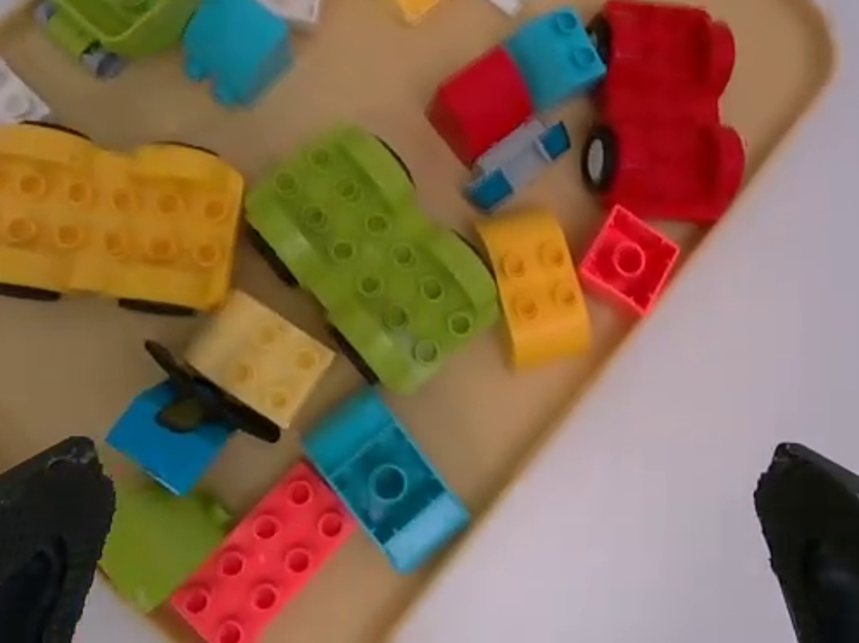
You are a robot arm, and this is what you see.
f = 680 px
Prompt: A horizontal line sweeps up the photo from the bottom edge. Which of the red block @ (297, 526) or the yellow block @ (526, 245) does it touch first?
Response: the red block

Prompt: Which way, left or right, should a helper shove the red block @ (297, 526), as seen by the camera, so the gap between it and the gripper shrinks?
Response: right

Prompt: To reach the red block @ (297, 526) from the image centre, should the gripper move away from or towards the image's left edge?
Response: towards

